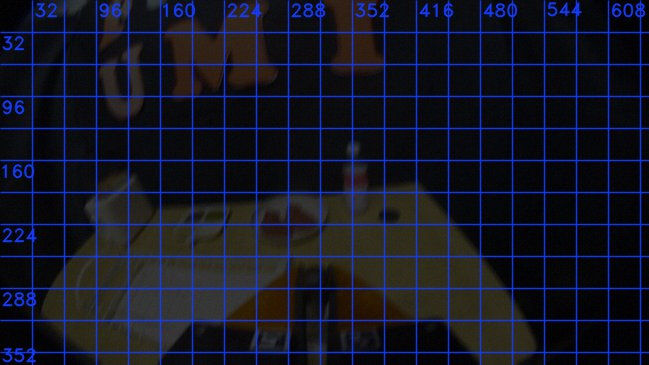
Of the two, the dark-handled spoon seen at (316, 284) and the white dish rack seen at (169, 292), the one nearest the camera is the dark-handled spoon.
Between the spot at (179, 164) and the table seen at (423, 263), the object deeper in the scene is the spot at (179, 164).
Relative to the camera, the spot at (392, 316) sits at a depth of 8.5 cm.
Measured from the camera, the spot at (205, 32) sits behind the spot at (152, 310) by 19.2 cm.
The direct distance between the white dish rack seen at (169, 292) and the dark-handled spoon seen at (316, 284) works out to 42.8 cm.
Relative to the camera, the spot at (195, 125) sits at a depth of 63.6 cm.
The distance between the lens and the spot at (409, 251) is 42.7 cm.
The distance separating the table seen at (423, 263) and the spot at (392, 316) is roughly 35.8 cm.
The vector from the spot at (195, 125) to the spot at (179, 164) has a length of 17.8 cm.
